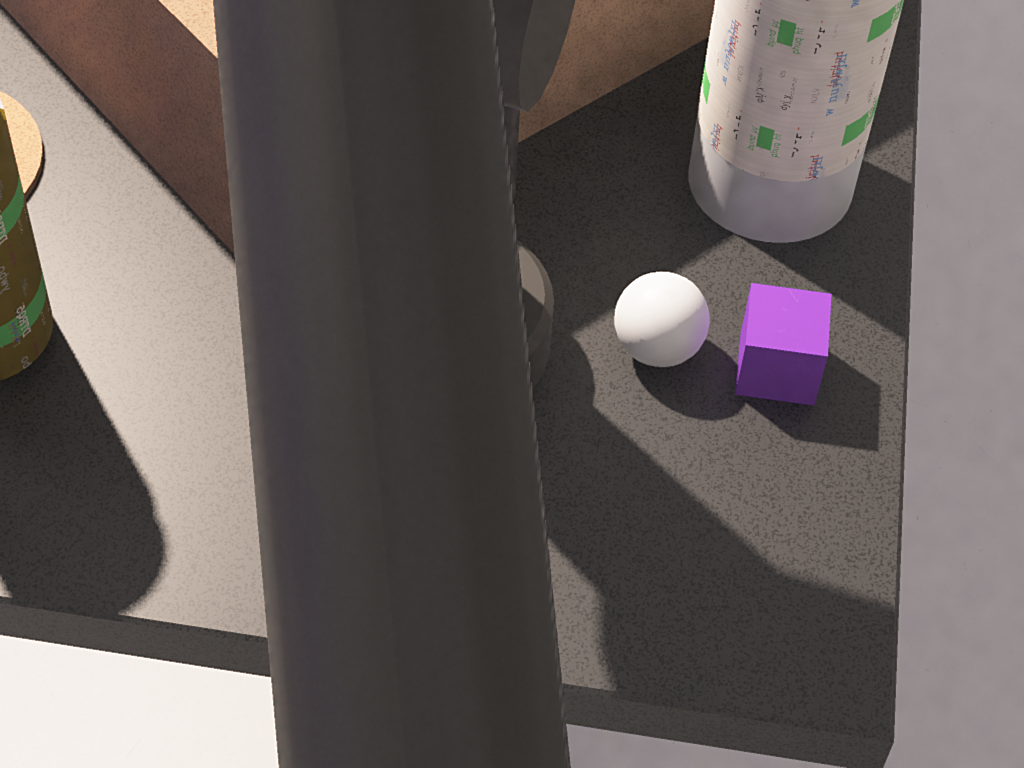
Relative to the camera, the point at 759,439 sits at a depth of 31.7 in.
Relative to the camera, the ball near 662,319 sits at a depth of 31.3 in.
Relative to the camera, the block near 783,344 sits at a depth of 31.2 in.
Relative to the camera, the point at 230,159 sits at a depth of 14.2 in.
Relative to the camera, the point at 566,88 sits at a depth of 35.4 in.
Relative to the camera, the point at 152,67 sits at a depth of 32.3 in.
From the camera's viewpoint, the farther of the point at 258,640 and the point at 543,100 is the point at 543,100.
